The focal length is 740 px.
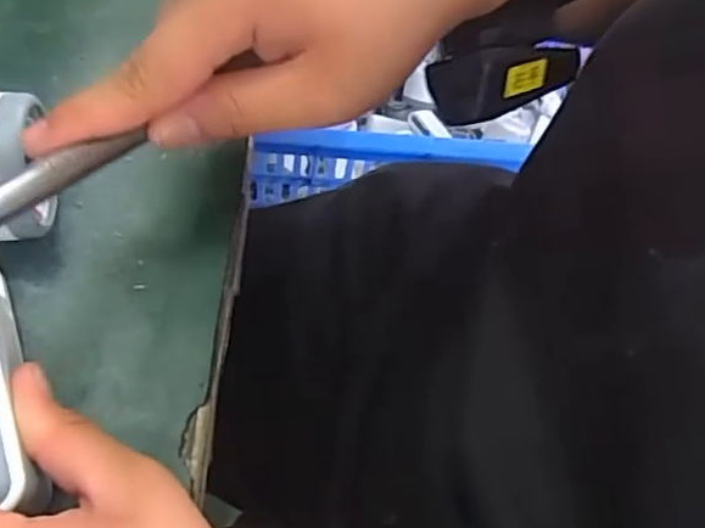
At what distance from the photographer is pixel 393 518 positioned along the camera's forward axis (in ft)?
1.091

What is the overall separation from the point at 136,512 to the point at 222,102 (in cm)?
13.9

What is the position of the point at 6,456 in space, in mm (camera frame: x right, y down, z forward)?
(-113, 63, 233)

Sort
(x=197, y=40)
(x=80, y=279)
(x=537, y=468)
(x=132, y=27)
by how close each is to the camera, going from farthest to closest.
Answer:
(x=132, y=27), (x=80, y=279), (x=537, y=468), (x=197, y=40)

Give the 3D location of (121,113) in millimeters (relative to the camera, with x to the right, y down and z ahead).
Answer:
(-79, -51, 245)

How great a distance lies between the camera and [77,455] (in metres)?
0.234

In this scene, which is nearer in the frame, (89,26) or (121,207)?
(121,207)

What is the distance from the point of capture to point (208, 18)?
237 mm

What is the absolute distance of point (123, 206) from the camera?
1.042 ft

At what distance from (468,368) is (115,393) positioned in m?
0.143

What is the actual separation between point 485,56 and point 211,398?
0.568ft

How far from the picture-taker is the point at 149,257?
312mm

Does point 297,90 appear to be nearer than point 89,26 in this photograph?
Yes

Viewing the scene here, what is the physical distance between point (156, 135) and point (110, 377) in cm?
9.9

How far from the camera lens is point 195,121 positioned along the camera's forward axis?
26.2cm

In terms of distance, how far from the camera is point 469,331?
12.45 inches

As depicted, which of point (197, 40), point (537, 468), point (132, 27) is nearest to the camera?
point (197, 40)

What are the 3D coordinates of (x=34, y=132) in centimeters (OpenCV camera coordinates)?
(-10.9, -4.5, 24.4)

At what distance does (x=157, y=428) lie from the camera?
0.281 m

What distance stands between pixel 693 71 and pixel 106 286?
0.745 ft

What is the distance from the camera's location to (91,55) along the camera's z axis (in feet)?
1.142

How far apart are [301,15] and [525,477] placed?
0.180 metres

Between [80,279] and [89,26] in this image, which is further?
[89,26]
